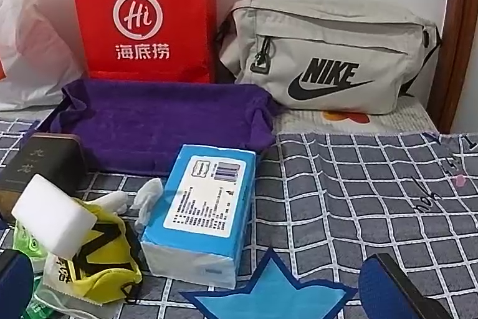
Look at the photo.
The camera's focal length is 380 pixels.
<question>Which way should the wrist shift in the image, right or left, to go from hovering above the blue tissue pack to hovering above the sponge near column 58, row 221?</question>
<answer>Left</answer>
<question>If I tell a helper to swap the blue tissue pack with the sponge, in which direction would they carry the blue tissue pack across the image, left or right?</question>
<answer>Left</answer>
<question>Suppose you set the blue tissue pack and the sponge one over the other. Which one could fully conceal the other beneath it, the blue tissue pack or the sponge?</question>
<answer>The blue tissue pack</answer>
<question>Would the sponge take up more room on the table than the blue tissue pack?</question>
<answer>No</answer>
